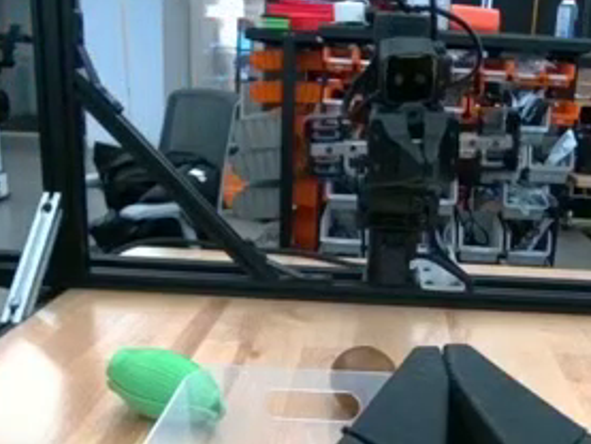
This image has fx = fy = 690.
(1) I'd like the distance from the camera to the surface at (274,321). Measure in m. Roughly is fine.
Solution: about 0.7m
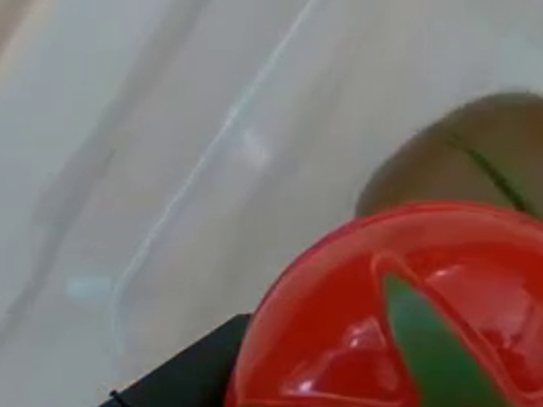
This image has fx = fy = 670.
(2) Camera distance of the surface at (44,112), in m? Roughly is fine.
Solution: about 0.2m
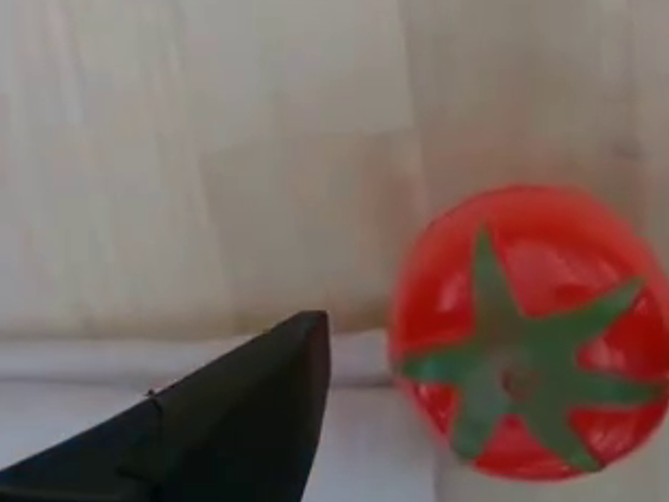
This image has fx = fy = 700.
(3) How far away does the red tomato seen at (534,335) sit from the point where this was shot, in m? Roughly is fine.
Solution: about 0.1m
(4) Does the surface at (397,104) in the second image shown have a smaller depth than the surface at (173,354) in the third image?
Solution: no
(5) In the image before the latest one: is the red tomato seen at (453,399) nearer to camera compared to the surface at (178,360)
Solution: yes
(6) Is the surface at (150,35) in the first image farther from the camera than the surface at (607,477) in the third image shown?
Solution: yes
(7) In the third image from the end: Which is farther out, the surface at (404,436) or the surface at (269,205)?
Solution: the surface at (269,205)
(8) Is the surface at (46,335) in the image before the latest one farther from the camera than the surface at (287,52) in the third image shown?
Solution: yes
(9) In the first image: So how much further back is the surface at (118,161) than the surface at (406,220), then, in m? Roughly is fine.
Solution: about 1.5m
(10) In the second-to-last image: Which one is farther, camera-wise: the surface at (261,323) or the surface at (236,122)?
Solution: the surface at (236,122)
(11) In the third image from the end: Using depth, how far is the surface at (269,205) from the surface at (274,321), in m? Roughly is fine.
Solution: about 2.1m
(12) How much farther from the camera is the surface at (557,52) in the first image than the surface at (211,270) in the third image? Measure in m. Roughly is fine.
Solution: 2.0m
